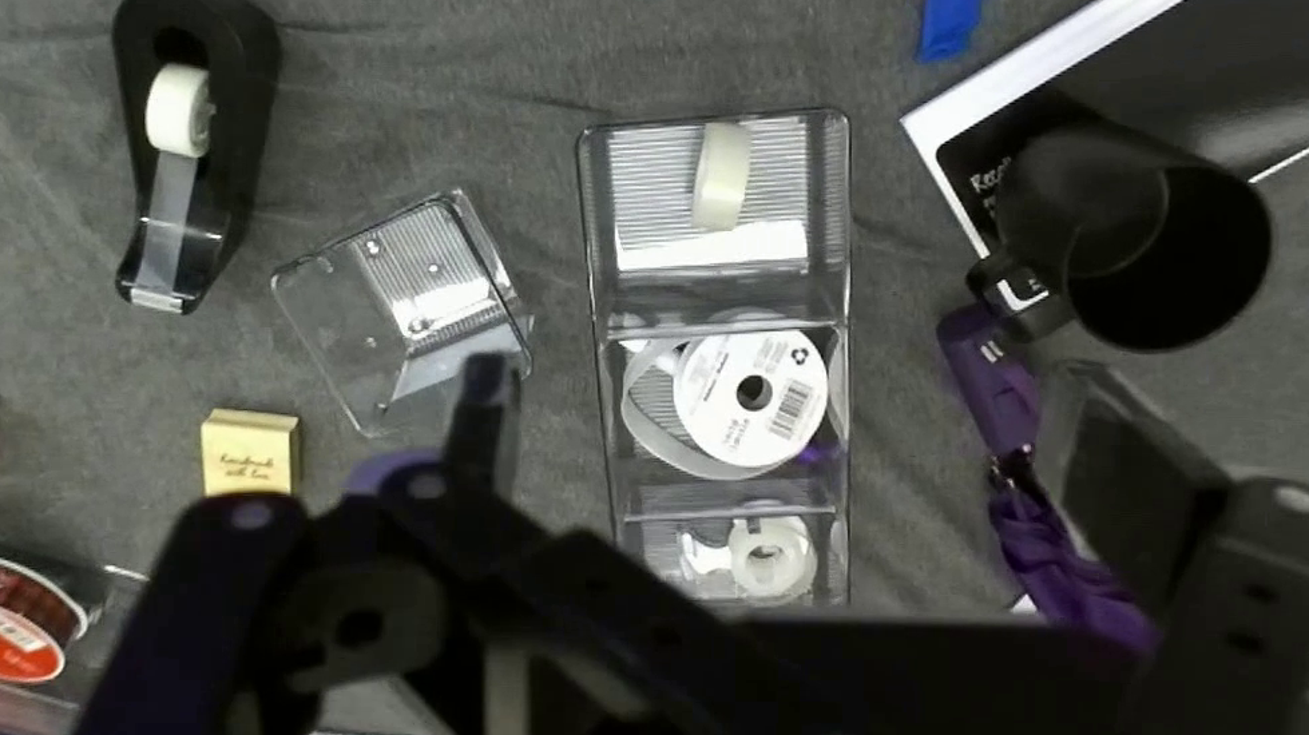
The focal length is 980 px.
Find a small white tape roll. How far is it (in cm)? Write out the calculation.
Pixel: (724, 177)
Edge pixels: (714, 230), (730, 121)
Span in pixels = √((730 − 714)² + (230 − 121)²) = 110 px
Physical span ≈ 5.4 cm
Depth = focal length × physical span / span in pixels = 980 × 5.4 / 110 = 48.1 cm
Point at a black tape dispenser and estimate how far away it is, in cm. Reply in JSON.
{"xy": [191, 136], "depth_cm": 47.5}
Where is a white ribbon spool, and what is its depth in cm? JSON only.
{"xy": [752, 394], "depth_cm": 54.6}
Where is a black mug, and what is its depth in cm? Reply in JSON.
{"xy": [1141, 245], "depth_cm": 47.3}
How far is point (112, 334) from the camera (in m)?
0.584
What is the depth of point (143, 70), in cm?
46.4
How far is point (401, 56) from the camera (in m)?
0.512
